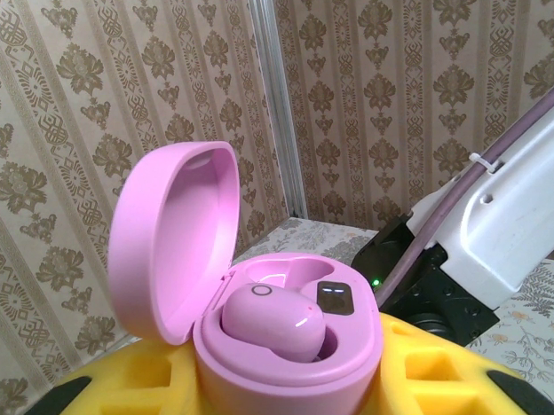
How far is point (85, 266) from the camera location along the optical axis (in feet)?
1.852

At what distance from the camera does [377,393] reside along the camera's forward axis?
0.212 feet

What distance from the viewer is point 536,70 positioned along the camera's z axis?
1.772 feet

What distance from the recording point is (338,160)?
83.9cm

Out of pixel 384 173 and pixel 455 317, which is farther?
pixel 384 173

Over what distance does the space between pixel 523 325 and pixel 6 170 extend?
74.2cm

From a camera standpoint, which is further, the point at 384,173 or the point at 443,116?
the point at 384,173

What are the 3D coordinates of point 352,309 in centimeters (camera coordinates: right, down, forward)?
(1.8, 2.4, 8.0)

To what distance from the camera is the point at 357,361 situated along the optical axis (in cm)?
6.4

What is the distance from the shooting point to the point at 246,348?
67 mm

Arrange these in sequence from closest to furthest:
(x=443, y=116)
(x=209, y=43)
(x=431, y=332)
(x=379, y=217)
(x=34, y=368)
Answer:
1. (x=431, y=332)
2. (x=34, y=368)
3. (x=443, y=116)
4. (x=209, y=43)
5. (x=379, y=217)

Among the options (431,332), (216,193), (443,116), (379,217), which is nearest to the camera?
(216,193)

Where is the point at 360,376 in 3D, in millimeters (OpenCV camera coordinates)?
(15, 31, 63)

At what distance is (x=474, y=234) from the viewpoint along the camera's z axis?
182mm

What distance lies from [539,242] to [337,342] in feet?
0.566

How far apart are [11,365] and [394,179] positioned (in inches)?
29.88

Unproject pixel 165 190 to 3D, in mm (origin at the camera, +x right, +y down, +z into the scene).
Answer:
(-20, -3, 61)

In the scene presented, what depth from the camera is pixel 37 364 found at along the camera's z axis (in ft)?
1.722

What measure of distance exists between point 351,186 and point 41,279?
25.62 inches

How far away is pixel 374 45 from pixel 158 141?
1.502 ft

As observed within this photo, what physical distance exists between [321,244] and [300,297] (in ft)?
2.303

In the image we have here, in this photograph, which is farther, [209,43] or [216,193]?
[209,43]

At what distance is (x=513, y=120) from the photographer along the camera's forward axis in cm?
58.5
